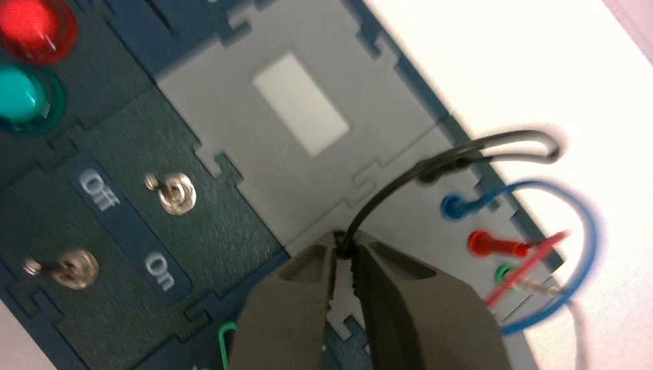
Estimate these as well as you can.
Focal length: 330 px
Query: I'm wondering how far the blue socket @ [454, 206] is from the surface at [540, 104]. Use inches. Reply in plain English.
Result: Straight-line distance, the surface at [540, 104] to the blue socket @ [454, 206]: 3.0 inches.
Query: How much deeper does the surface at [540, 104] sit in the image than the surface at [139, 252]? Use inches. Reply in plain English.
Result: Relative to the camera, the surface at [540, 104] is deeper than the surface at [139, 252] by 1.1 inches.
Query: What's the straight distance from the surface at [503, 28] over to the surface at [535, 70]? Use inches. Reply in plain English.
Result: The 3D distance between the surface at [503, 28] and the surface at [535, 70] comes to 1.1 inches.
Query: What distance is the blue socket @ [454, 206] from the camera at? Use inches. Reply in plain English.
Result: In this image, the depth of the blue socket @ [454, 206] is roughly 6.5 inches.
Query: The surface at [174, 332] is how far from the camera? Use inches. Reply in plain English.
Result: The range from the camera to the surface at [174, 332] is 5.8 inches.
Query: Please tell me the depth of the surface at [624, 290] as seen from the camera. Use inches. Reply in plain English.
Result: In this image, the depth of the surface at [624, 290] is roughly 6.9 inches.
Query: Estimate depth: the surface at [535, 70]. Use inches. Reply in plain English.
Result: The depth of the surface at [535, 70] is 7.0 inches.
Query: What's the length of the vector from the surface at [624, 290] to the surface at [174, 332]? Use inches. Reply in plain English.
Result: The distance separating the surface at [624, 290] and the surface at [174, 332] is roughly 9.2 inches.
